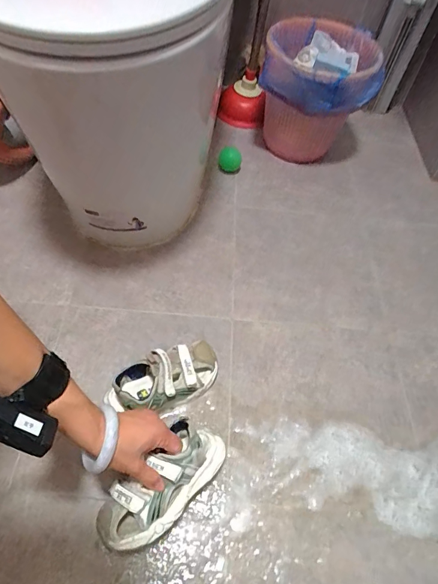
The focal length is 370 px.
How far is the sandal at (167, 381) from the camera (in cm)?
58.6
